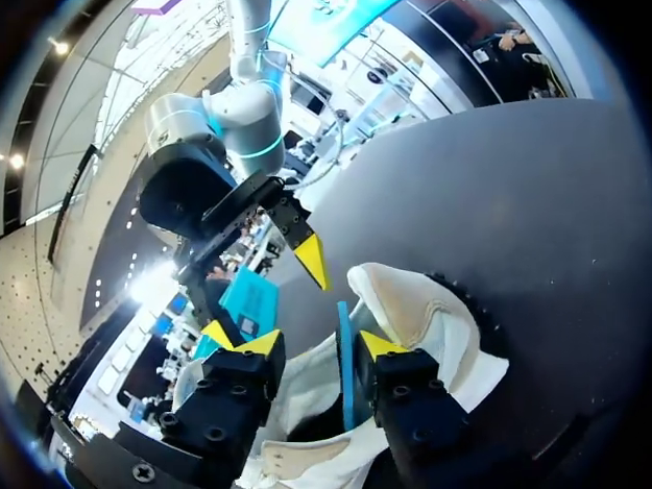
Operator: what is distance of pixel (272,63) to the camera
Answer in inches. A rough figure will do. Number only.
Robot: 17
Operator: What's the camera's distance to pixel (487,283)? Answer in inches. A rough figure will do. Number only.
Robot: 6
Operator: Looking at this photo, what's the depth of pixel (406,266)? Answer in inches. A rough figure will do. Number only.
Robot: 10
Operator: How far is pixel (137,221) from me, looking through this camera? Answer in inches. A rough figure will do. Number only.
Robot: 190
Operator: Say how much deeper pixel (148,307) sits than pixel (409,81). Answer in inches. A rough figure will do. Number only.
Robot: 98
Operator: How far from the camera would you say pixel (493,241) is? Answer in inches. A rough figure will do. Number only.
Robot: 6
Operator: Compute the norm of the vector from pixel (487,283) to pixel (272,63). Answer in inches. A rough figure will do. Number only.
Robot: 26
